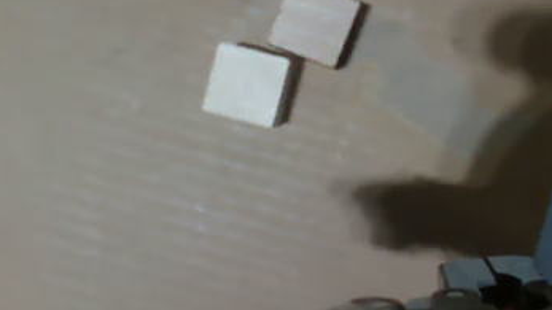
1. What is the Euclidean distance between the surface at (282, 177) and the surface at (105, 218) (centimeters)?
Roughly 8.2 cm in a straight line.
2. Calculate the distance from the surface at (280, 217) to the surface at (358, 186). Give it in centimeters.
3.8 cm
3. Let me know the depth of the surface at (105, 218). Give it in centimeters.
I'd say 33.9 cm.
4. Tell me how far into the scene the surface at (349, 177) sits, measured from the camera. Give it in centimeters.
It's 32.5 cm away.
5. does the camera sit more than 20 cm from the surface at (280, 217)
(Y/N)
Y
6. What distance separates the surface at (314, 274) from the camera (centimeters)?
About 32.9 cm from the camera.
